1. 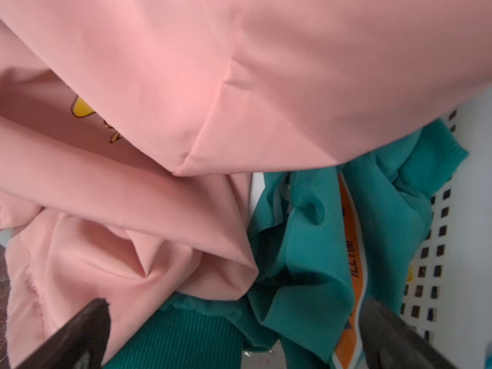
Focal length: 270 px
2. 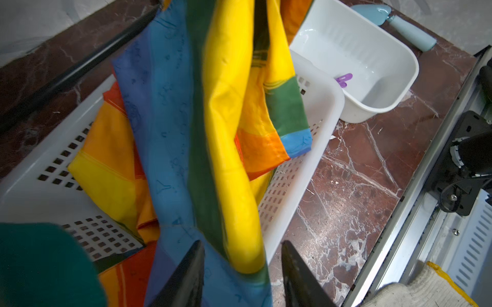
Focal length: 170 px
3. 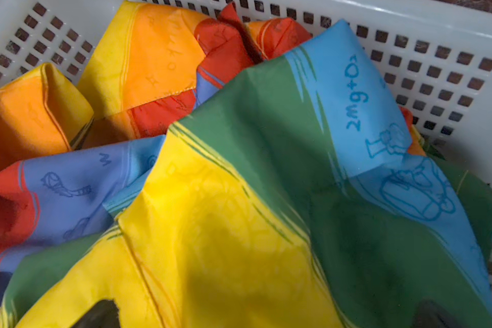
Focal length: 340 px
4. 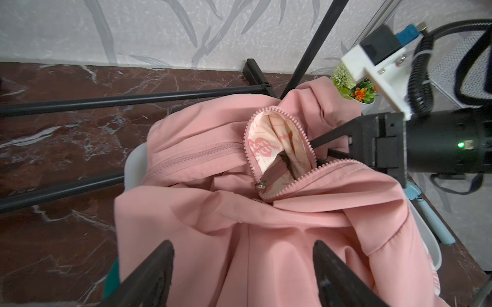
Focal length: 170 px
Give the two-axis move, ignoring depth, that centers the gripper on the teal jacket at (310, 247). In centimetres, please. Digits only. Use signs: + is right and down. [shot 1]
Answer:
(3.3, -0.1)
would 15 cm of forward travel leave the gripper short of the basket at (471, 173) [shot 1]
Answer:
no
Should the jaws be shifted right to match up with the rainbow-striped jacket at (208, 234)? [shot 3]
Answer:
no
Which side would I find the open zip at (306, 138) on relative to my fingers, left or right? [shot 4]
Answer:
right
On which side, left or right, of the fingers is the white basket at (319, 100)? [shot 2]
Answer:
right
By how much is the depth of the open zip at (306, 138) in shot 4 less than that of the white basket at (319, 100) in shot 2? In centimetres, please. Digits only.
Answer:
5.5
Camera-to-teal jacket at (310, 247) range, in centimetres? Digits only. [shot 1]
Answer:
11.8
